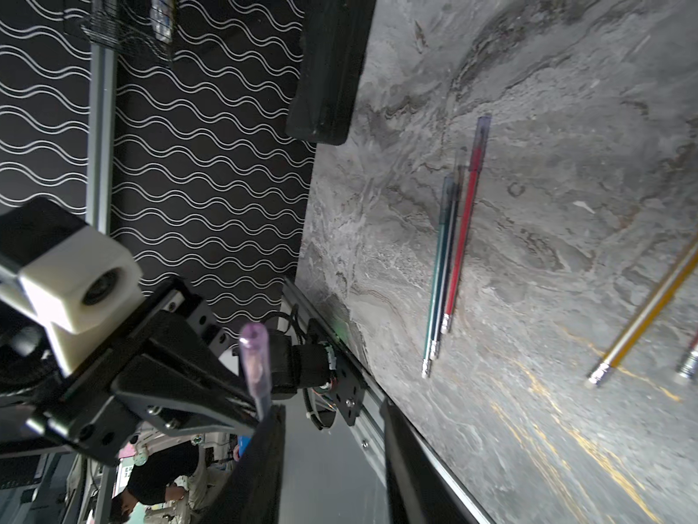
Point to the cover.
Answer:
(255, 362)

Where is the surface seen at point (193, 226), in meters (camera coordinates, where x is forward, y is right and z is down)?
(0.612, -0.335, -0.071)

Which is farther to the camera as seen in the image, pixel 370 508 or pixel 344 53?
pixel 344 53

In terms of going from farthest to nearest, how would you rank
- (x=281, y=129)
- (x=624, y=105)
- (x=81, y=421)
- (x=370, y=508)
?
1. (x=281, y=129)
2. (x=370, y=508)
3. (x=624, y=105)
4. (x=81, y=421)

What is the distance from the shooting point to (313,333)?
21.48 inches

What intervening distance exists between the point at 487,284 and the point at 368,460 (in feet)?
0.913

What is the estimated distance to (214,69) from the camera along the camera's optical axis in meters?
0.563

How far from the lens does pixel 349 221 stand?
48.2cm

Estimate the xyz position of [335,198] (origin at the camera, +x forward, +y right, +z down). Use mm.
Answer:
(532, -27, -110)

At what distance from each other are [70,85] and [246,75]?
0.972 feet

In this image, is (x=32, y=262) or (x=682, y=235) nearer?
(x=32, y=262)

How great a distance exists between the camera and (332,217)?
0.540m

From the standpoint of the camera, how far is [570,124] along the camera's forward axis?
0.214 metres

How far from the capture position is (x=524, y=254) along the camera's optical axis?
236 mm

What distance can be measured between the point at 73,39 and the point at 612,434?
802mm

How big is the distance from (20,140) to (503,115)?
0.706 m

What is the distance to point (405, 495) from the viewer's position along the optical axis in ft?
0.211

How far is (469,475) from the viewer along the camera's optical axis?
266mm
